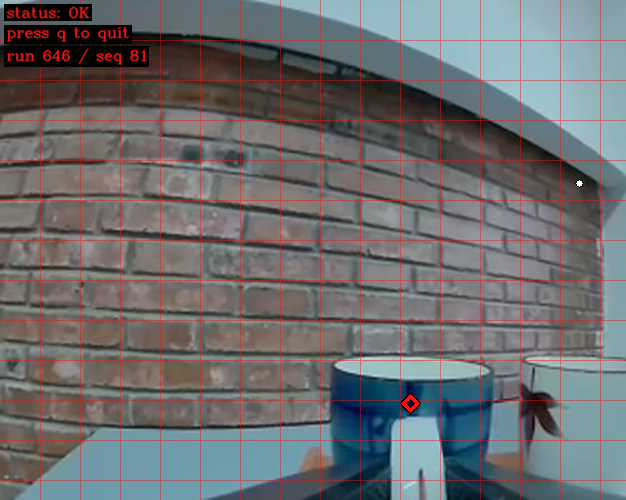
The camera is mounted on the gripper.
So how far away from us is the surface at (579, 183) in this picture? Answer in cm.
roughly 71.3 centimeters

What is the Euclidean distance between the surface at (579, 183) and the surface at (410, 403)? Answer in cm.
roughly 103.6 centimeters

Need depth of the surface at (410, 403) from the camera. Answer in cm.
roughly 9.5 centimeters

